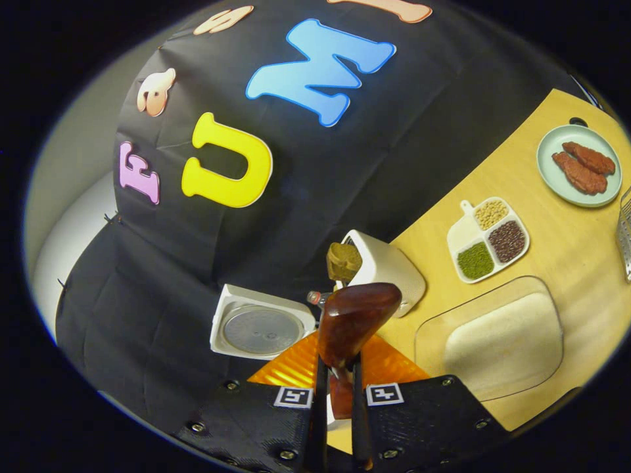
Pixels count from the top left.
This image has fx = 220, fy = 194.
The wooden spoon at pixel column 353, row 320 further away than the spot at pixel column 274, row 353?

Nope

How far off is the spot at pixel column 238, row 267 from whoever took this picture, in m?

Somewhere near 0.823 m.

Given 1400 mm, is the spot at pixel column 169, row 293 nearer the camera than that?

Yep

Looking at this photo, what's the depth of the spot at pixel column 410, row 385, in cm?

It's roughly 6.0 cm from the lens.

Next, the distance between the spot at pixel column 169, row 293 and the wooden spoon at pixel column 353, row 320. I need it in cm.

Around 105.5 cm, point to point.

